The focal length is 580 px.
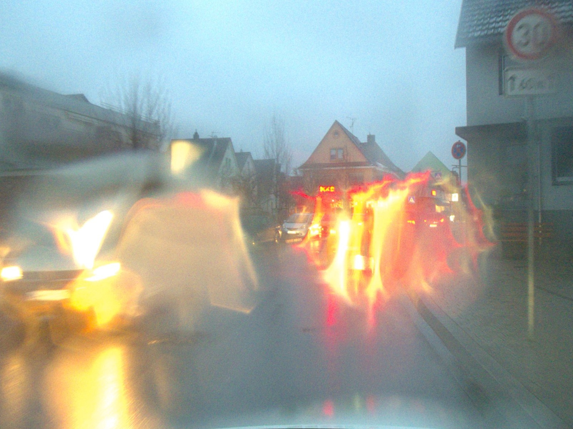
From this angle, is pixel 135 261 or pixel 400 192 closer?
pixel 135 261

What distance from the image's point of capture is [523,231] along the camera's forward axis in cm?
1672

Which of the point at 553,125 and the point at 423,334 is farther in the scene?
the point at 553,125

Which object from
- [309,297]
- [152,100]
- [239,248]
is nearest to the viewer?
[309,297]

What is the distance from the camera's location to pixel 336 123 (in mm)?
75706

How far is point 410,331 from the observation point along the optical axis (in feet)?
24.5

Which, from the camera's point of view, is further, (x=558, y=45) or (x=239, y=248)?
(x=239, y=248)

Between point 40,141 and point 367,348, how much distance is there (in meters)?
38.4

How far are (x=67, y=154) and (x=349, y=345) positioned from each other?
1675 inches

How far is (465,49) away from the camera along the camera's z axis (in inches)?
263

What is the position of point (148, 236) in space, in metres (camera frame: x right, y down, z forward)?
(-2.15, 0.33, 9.11)

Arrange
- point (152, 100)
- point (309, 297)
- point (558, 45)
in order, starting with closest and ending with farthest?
point (558, 45)
point (309, 297)
point (152, 100)

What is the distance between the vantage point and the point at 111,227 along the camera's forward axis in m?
8.32

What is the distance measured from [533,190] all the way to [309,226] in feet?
58.0

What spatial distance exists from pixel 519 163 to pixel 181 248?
12.6 meters

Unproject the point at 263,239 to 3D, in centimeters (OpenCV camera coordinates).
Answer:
(-106, 113, 2717)

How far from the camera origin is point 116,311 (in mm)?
8382

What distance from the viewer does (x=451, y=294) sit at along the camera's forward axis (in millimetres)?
10552

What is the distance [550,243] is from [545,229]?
485 millimetres

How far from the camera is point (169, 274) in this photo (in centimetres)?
983

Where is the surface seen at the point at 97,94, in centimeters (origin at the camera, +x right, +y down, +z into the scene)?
(-604, -367, 1867)

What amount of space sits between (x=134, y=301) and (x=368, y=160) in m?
67.7

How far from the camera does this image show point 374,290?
56.9 ft
